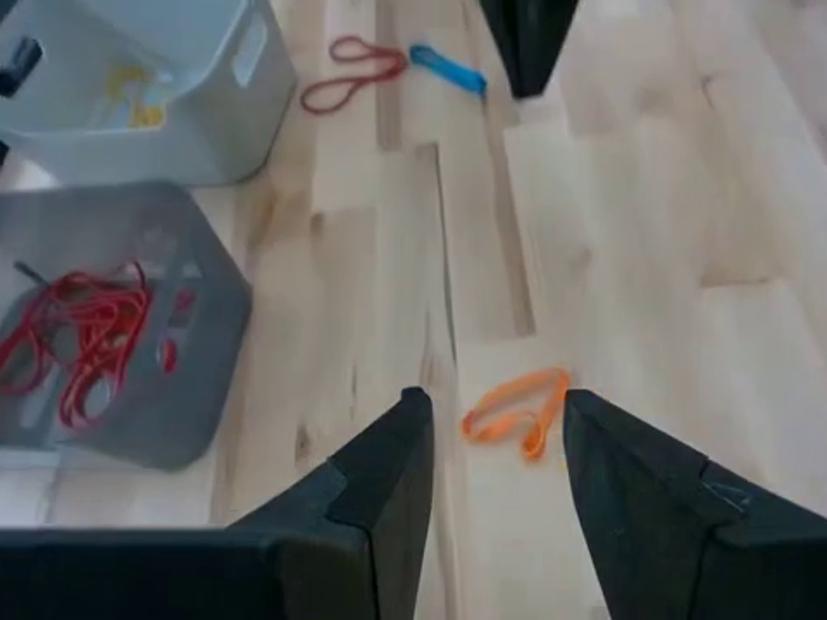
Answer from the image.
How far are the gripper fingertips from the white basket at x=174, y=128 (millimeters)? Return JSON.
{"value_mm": 322}

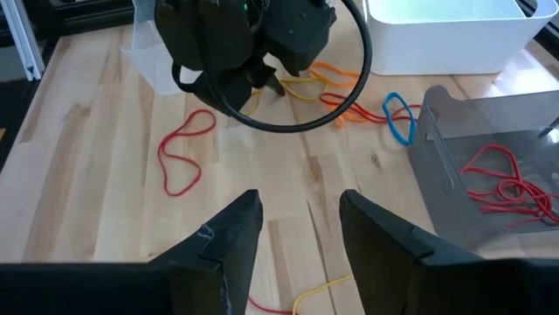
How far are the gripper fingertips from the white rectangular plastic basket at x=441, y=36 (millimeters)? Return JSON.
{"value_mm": 311}

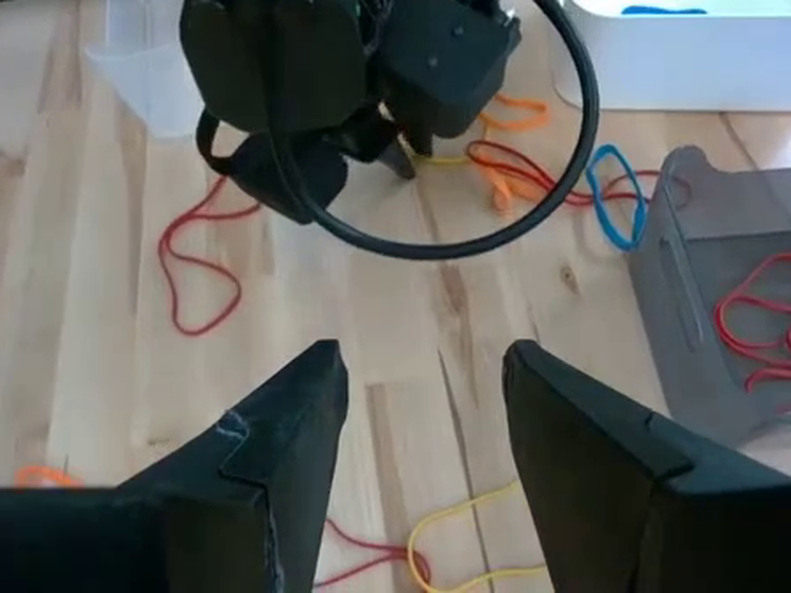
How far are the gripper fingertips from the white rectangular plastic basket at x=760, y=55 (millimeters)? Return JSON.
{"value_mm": 351}

